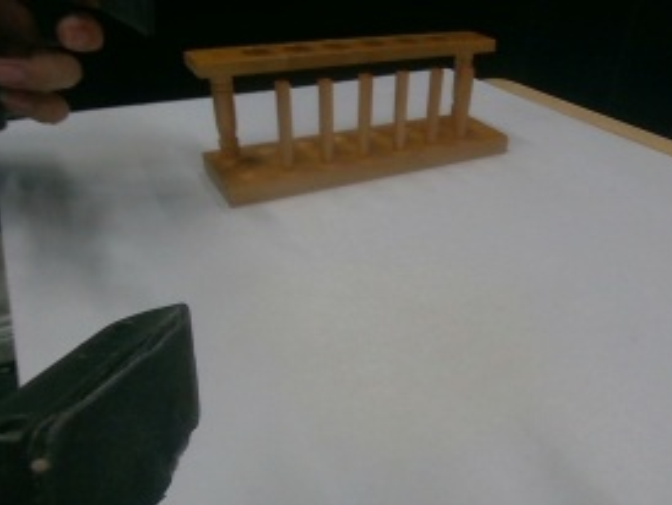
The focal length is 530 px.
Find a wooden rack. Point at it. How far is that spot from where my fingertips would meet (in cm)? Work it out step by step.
Where the fingertips would meet: pixel (443, 334), depth ≈ 11.2 cm
Wooden rack: pixel (280, 167), depth ≈ 37.6 cm
Forward = object depth − fingertip depth = 37.6 − 11.2 = 26.4 cm
Right of the fingertips ≈ -9.4 cm
Down from the fingertips ≈ -9.9 cm
Straight-line distance = √(forward² + right² + down²) = √(26.4² + (-9.4)² + (-9.9)²) = 29.7 cm
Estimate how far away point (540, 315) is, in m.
0.278
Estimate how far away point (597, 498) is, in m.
0.192
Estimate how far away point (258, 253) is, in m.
0.313
